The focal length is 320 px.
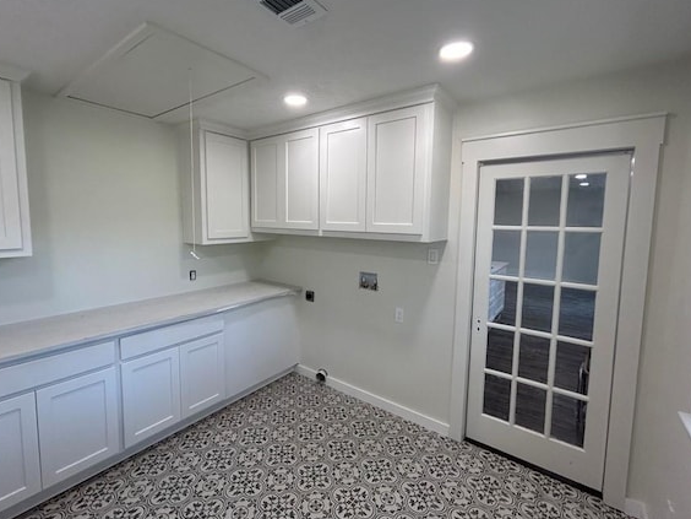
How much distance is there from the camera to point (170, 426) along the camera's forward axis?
248 cm

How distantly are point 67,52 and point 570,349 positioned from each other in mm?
3376

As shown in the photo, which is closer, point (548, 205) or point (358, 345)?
point (548, 205)

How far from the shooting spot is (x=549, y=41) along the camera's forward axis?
1509mm

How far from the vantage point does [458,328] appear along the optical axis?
8.18 ft

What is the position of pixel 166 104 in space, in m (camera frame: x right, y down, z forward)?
(-1.37, -1.18, 2.36)

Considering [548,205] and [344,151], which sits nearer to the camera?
[548,205]

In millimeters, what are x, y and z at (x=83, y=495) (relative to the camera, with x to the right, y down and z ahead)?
(-1605, 1435, 1981)

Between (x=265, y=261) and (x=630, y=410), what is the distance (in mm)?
3264

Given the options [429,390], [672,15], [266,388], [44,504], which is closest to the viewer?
[672,15]

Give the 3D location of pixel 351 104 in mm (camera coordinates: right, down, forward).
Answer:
(37, -1181, 2416)

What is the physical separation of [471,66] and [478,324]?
67.5 inches

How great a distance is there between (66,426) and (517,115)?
3.43m

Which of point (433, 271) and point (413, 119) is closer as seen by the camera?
point (413, 119)

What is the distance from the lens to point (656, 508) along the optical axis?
179 centimetres

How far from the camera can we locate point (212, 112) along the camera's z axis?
102 inches

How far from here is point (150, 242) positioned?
2811 millimetres

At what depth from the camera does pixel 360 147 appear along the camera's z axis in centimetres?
243

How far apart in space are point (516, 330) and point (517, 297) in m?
0.23

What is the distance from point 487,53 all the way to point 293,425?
9.42 ft

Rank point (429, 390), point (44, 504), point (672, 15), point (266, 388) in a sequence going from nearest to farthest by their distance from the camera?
point (672, 15) → point (44, 504) → point (429, 390) → point (266, 388)

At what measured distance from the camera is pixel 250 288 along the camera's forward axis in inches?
132

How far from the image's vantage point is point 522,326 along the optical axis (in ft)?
7.52
